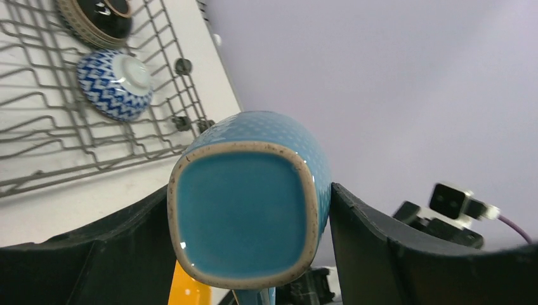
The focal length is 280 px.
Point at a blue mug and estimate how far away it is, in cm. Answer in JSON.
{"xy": [249, 184], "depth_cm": 9.1}
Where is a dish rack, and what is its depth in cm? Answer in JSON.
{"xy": [64, 144], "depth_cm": 35.3}
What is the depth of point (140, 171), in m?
0.442
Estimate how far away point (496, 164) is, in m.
0.658
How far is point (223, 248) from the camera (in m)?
0.093
